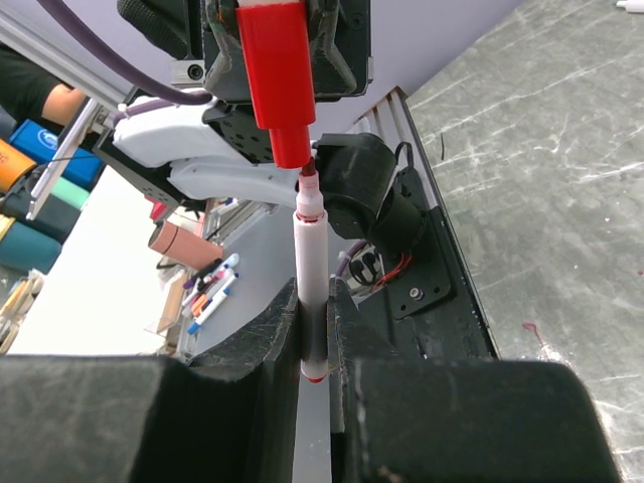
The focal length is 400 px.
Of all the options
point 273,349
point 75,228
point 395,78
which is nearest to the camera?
point 273,349

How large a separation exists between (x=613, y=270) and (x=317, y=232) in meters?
0.276

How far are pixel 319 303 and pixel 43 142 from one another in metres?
2.952

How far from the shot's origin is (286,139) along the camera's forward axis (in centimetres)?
8.6

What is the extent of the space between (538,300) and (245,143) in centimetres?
26.4

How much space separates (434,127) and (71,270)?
2.286 meters

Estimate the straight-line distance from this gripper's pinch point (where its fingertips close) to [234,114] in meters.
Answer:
0.170

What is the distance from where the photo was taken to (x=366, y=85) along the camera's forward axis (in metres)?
0.148

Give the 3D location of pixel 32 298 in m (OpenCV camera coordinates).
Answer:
(-1.522, 0.302, 2.003)

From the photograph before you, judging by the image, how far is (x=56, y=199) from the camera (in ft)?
7.820

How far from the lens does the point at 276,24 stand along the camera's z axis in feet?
0.237

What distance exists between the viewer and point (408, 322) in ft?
1.297

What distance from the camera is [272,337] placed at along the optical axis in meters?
0.089

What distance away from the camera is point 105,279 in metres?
2.258

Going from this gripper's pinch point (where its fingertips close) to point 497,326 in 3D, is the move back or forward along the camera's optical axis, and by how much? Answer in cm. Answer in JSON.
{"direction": "forward", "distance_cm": 18.2}

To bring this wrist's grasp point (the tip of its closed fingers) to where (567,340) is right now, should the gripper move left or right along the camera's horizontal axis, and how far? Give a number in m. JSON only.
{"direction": "right", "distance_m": 0.180}

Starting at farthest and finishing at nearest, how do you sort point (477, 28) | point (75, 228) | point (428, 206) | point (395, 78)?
point (75, 228) → point (395, 78) → point (477, 28) → point (428, 206)

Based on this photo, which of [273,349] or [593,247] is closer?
[273,349]

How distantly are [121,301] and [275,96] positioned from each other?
2.495 m

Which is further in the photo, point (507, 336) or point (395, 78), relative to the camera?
point (395, 78)

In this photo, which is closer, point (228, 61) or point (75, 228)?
point (228, 61)

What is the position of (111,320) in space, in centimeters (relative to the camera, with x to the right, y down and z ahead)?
(-119.9, 44.5, 215.2)

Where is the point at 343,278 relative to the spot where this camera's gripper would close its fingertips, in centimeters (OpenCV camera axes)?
(2.3, 3.0, 35.1)

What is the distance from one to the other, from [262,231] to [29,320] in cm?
182.7

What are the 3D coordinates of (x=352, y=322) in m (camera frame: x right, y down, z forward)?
(0.006, 0.021, 0.099)

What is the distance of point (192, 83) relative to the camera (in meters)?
0.154

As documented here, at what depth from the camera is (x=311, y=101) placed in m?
0.082
